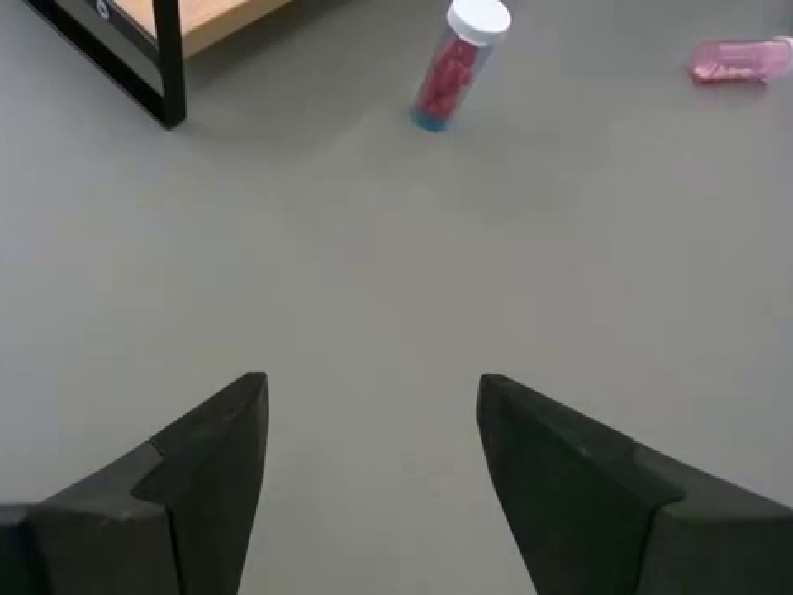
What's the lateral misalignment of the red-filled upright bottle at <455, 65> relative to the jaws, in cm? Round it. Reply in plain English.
Laterally, the red-filled upright bottle at <455, 65> lies away from the gripper tips by 5 cm right.
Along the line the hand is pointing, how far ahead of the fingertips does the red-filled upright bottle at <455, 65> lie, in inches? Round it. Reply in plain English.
The approach-axis offset between the TCP and the red-filled upright bottle at <455, 65> is 7 in.
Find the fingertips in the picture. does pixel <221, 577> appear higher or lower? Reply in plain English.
In the picture, pixel <221, 577> appears lower than the fingertips.
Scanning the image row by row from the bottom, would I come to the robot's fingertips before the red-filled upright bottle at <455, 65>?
Yes.
